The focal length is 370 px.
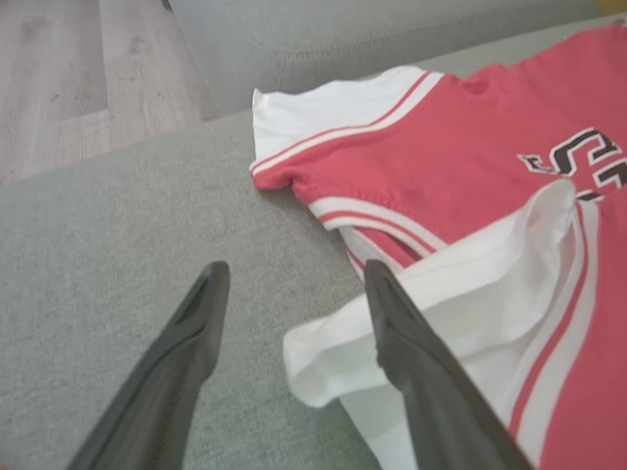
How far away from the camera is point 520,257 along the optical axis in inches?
5.35

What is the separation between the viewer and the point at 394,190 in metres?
0.18

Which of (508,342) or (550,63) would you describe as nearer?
(508,342)

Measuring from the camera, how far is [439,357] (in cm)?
7.3

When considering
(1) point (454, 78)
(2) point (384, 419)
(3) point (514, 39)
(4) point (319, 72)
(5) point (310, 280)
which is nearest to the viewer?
(2) point (384, 419)

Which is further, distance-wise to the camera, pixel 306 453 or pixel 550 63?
pixel 550 63

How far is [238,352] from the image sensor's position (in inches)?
5.97

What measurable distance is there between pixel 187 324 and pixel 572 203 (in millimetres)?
159

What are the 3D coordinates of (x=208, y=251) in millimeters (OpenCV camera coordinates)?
(-55, 9, 187)

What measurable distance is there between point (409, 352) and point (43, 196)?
0.26 meters

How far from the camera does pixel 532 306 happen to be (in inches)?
5.47

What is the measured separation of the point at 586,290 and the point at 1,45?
181.3 cm

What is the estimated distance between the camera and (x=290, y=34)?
0.44m

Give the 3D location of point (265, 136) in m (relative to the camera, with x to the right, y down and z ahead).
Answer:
(-0.033, -0.068, 0.251)

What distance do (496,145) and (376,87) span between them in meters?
0.12

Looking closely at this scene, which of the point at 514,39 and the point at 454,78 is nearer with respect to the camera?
the point at 454,78

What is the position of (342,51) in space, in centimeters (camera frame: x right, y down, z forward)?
(3.4, -21.8, 43.9)

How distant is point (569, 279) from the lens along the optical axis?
0.15 m

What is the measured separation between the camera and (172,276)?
17.8cm

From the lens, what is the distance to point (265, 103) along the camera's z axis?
11.79 inches

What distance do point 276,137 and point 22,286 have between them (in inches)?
6.73

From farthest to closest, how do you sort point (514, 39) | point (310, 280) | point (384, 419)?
point (514, 39) > point (310, 280) > point (384, 419)

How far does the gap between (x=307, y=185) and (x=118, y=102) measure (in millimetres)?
1012
